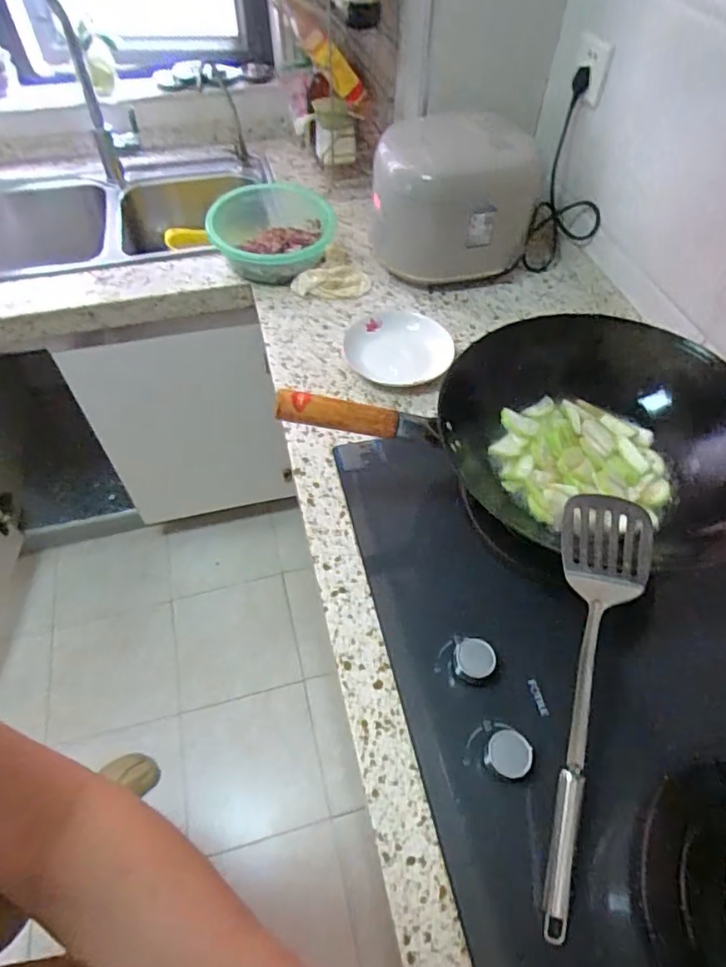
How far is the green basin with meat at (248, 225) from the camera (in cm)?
100.3
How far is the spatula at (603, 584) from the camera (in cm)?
47.9
